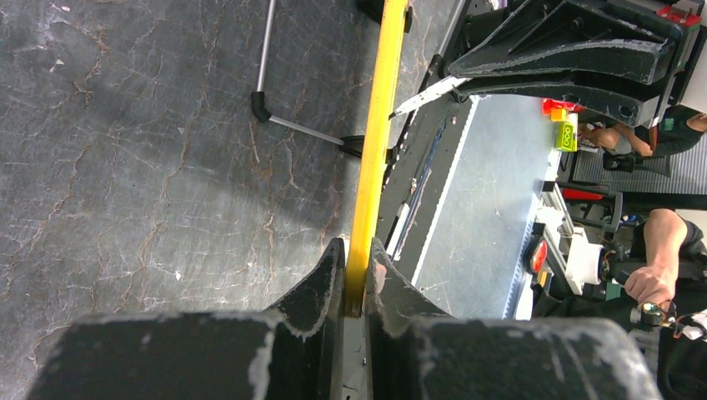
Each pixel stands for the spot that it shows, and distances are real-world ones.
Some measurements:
### Based on this photo, what's the distance between the spot at pixel 55,25 and the spot at pixel 354,52? Roughly is fine. Reply in plain English.
The 3D distance between the spot at pixel 55,25 and the spot at pixel 354,52 comes to 25 cm.

### If you measured from the camera, how much farther would the spot at pixel 556,294 be than the spot at pixel 354,52? Roughly is fine. Reply in plain English.
The depth gap between the spot at pixel 354,52 and the farther spot at pixel 556,294 is 56 cm.

### The spot at pixel 274,141 — depth? Roughly is fine. Reply in plain English.
The distance from the camera to the spot at pixel 274,141 comes out to 31 cm.

### What is the true 3D distance from the spot at pixel 146,196 to the spot at pixel 488,197? Roughly is fine. Reply in plain English.
As the crow flies, the spot at pixel 146,196 to the spot at pixel 488,197 is 54 cm.

### distance from camera to the spot at pixel 543,275? Roughly is fine. Reply in plain English.
The camera is separated from the spot at pixel 543,275 by 83 cm.

